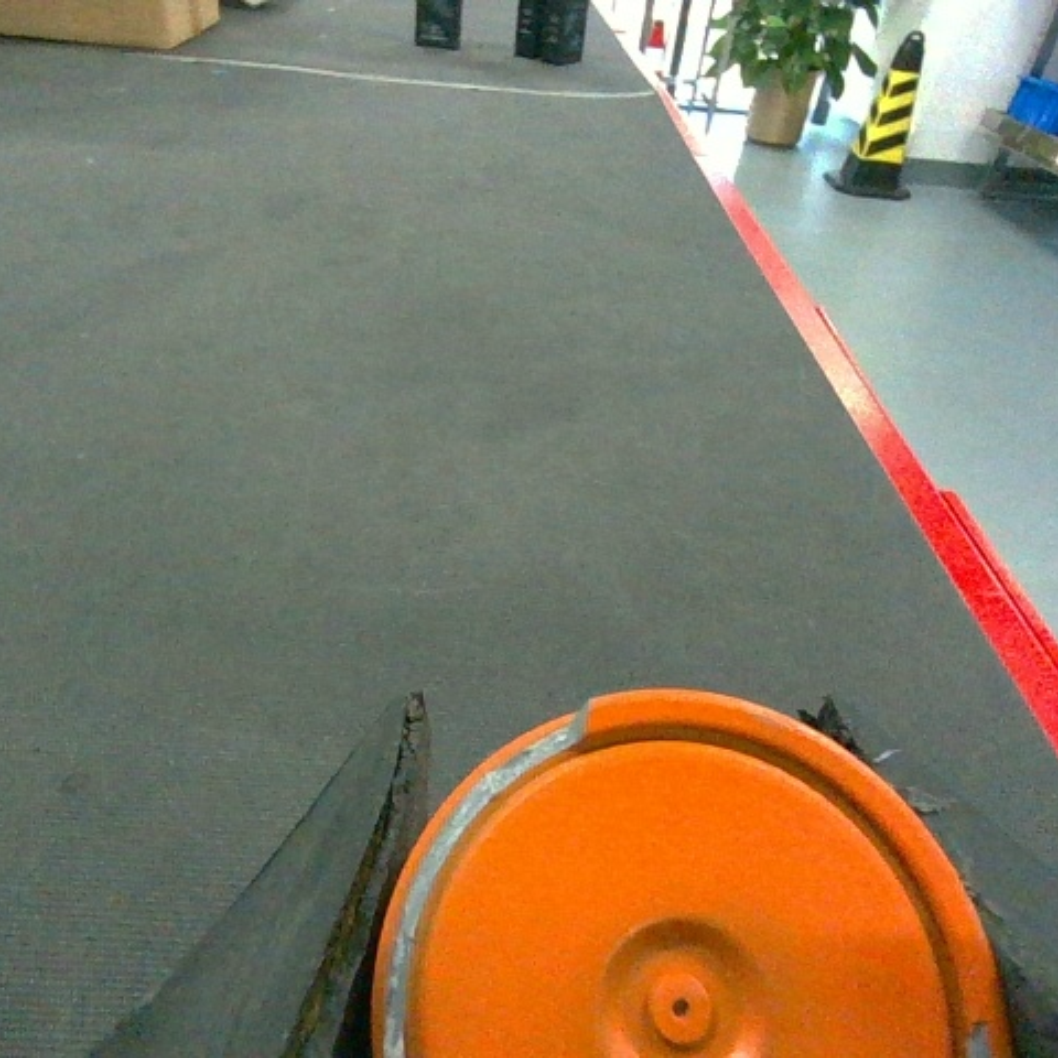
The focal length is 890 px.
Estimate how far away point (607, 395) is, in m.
0.590
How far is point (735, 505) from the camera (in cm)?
49.6
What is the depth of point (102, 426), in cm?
50.8
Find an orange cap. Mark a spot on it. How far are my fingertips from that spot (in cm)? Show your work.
Where the fingertips would meet: pixel (562, 746), depth ≈ 10.1 cm
Orange cap: pixel (682, 893), depth ≈ 6.4 cm
Forward = object depth - fingertip depth = 6.4 - 10.1 = -3.7 cm
Right of the fingertips ≈ 0.5 cm
Down from the fingertips ≈ 0.3 cm
Straight-line distance = sqrt(forward^2 + right^2 + down^2) = sqrt((-3.7)^2 + 0.5^2 + 0.3^2) = 3.7 cm
